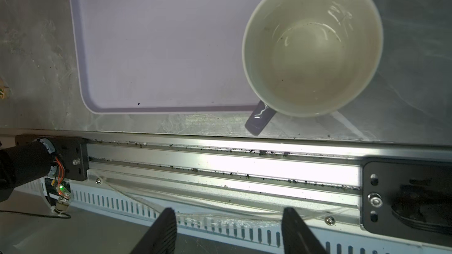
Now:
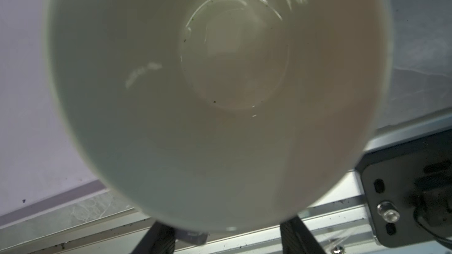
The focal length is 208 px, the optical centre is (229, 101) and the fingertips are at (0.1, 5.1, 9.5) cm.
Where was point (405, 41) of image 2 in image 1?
[417, 89]
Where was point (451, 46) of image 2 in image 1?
[450, 103]
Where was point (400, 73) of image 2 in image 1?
[409, 109]
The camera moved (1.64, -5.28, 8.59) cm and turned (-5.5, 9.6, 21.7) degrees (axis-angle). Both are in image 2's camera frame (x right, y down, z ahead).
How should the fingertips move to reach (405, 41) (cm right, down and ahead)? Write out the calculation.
Same point in image 1: (417, 89)
Lens distortion: small
Without the rotation = (417, 89) rotated by (5.5, -9.6, -21.7) degrees = (347, 15)
Disparity in x = 347 - 405 = -58 px
Pixels from centre = 347 - 229 = 118 px
Depth = (focal length × move right - pixels from centre × move ahead) / disparity = (208 × 1.64 - 118 × 8.59) / (-58) = (341.12 - 1013.62) / (-58) = -672.5 / (-58) = 11.6 cm
Right of the camera ≈ 9.9 cm
Down from the camera ≈ -3.1 cm
Offset = (right, down, depth) - fingertips = (9.9, -3.1, 11.6) - (0.1, 5.1, 9.5) = (9.8, -8.2, 2.1) cm
Between the fingers? no
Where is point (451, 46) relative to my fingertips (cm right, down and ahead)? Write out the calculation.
Same point in image 1: (450, 103)
Lens distortion: small
Without the rotation = (450, 103) rotated by (5.5, -9.6, -21.7) degrees = (375, 18)
Disparity in x = 375 - 451 = -76 px
Pixels from centre = 375 - 229 = 146 px
Depth = (focal length × move right - pixels from centre × move ahead) / disparity = (208 × 1.64 - 146 × 8.59) / (-76) = (341.12 - 1254.14) / (-76) = -913.02 / (-76) = 12.0 cm
Right of the camera ≈ 12.9 cm
Down from the camera ≈ -2.9 cm
Offset = (right, down, depth) - fingertips = (12.9, -2.9, 12.0) - (0.1, 5.1, 9.5) = (12.8, -8.0, 2.5) cm
Between the fingers? no
